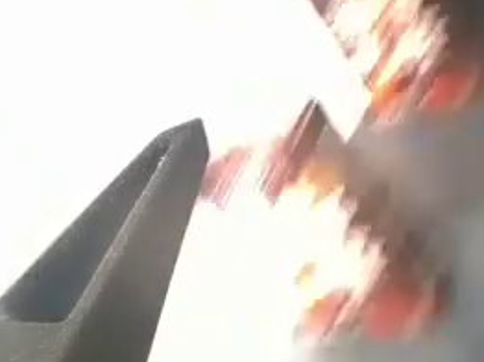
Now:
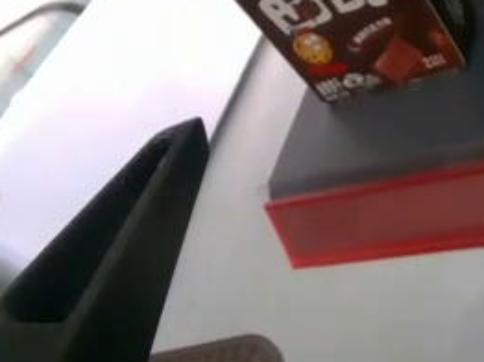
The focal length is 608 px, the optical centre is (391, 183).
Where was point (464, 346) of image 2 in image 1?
out of view
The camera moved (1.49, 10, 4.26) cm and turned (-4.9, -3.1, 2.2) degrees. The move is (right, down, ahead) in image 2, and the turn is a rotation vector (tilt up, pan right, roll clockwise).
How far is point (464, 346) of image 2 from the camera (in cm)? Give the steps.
Same point in image 1: out of view, so can't triangulate
Depth: about 118.6 cm
